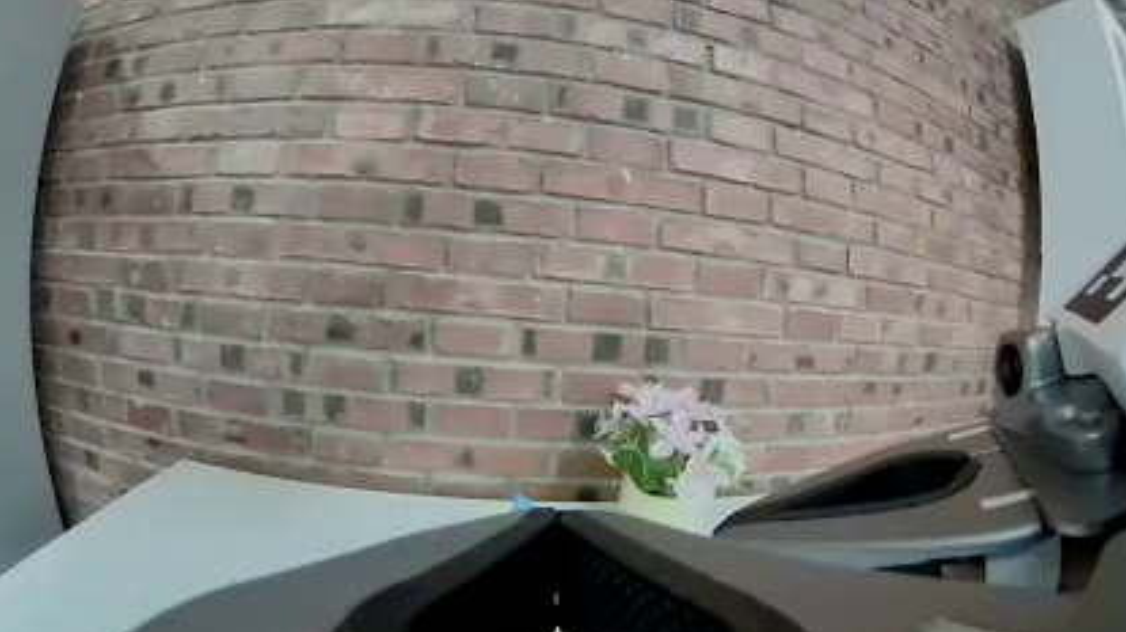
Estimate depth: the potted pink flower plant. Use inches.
17.3 inches
